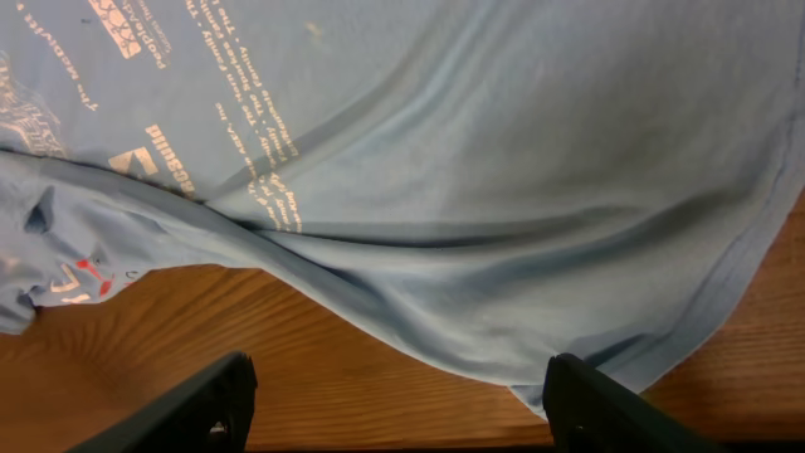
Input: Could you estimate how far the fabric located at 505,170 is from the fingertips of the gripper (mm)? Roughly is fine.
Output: 135
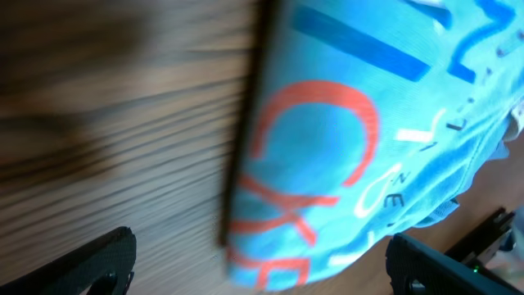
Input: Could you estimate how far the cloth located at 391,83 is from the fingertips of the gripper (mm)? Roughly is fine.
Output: 79
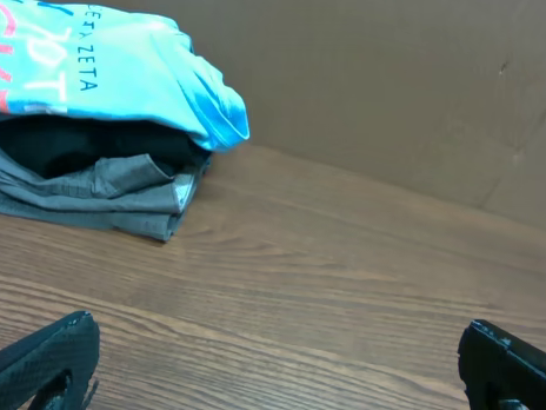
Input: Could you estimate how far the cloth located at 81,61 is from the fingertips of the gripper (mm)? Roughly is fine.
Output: 345
